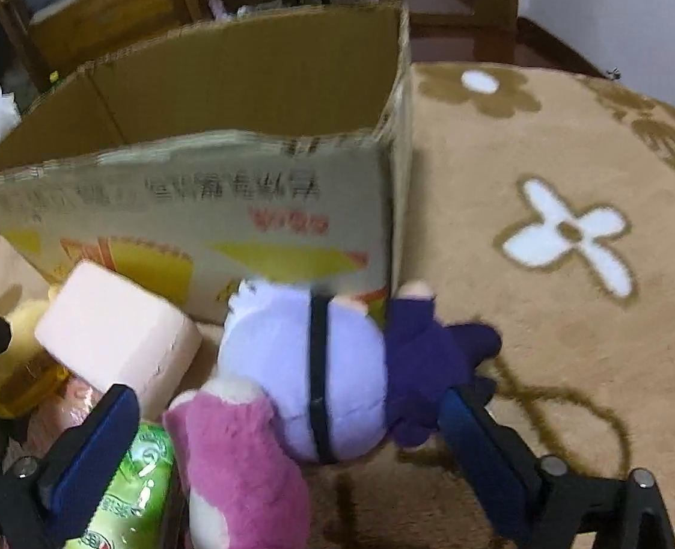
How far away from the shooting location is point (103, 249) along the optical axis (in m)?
0.15

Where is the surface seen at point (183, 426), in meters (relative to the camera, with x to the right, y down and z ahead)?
(-0.048, 0.049, 0.104)

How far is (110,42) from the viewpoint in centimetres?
101.0

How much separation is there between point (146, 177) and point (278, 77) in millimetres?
156

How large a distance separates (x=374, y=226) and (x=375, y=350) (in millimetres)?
42

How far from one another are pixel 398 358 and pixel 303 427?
0.125 feet

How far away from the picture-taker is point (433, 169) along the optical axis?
23.2 cm

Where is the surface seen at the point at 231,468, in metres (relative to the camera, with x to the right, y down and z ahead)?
(-0.028, 0.054, 0.090)

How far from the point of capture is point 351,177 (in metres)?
0.09

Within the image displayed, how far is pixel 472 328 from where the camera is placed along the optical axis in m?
0.13

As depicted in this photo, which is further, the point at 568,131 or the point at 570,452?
the point at 568,131

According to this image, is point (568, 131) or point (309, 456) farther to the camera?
point (568, 131)

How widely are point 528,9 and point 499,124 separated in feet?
6.47

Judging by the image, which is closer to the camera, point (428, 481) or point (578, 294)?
point (428, 481)

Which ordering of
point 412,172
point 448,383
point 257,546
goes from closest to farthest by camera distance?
point 257,546, point 448,383, point 412,172

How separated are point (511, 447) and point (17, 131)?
310 mm

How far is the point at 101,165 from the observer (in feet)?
0.33

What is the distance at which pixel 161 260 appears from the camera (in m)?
0.14

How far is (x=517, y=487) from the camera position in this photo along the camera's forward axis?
65 mm

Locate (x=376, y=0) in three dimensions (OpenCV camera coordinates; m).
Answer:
(0.189, -1.062, 1.154)

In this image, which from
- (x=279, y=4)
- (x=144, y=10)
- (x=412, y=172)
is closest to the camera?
(x=412, y=172)

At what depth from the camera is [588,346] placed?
15.0 centimetres

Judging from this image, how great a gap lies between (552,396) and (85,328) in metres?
0.21
